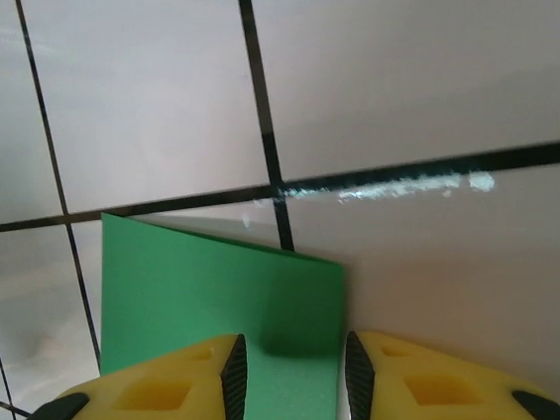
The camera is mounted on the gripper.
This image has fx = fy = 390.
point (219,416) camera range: 71 millimeters
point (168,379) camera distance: 71 millimeters
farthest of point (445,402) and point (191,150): point (191,150)
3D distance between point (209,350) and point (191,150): 56 millimeters
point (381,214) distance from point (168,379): 53 millimeters
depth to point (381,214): 84 millimeters
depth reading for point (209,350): 81 millimeters
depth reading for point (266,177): 99 millimeters
